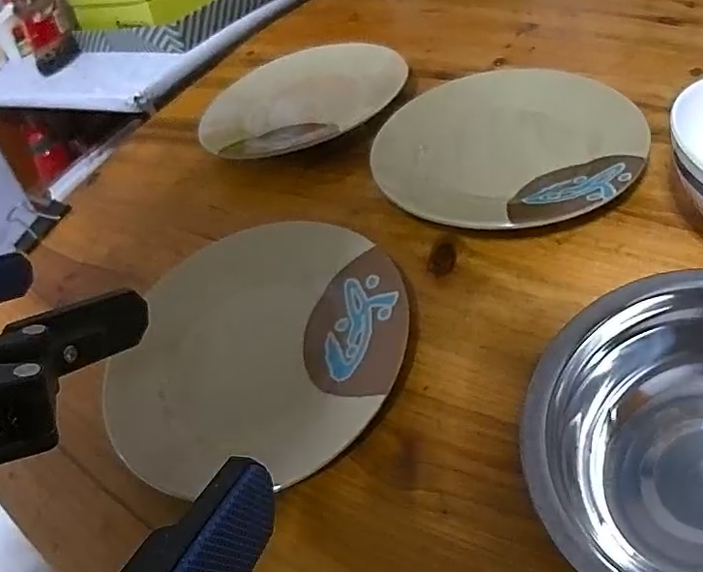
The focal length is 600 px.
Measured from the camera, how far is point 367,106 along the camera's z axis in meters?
0.37

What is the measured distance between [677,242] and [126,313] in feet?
0.77

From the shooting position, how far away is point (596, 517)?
0.526 ft

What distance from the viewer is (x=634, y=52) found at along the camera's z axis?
14.71 inches

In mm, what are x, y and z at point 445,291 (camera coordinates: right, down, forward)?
(42, 3, 265)

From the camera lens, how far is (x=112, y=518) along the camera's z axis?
0.23 m

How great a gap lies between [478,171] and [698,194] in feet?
0.41

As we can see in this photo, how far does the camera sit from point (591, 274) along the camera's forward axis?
248 mm

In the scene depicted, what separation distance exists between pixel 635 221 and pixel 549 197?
0.04 metres

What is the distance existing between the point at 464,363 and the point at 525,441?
74 millimetres

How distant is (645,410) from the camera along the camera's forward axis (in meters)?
0.19

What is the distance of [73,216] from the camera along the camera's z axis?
0.42m

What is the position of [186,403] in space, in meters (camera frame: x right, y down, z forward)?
(-0.076, 0.050, 0.256)

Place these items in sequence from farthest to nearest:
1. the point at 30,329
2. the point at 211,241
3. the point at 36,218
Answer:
the point at 36,218, the point at 211,241, the point at 30,329

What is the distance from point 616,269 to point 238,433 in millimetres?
178

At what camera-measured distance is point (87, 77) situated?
0.65 meters

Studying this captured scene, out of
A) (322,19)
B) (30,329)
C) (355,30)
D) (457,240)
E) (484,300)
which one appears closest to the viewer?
(30,329)

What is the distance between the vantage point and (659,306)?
18.5 cm

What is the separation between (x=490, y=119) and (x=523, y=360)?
0.16 m

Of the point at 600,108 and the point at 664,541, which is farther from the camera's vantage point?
the point at 600,108

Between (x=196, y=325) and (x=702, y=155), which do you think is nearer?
(x=702, y=155)

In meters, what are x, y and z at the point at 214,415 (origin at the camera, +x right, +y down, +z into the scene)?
(-0.061, 0.054, 0.248)

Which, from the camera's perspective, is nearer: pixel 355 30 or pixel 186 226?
pixel 186 226
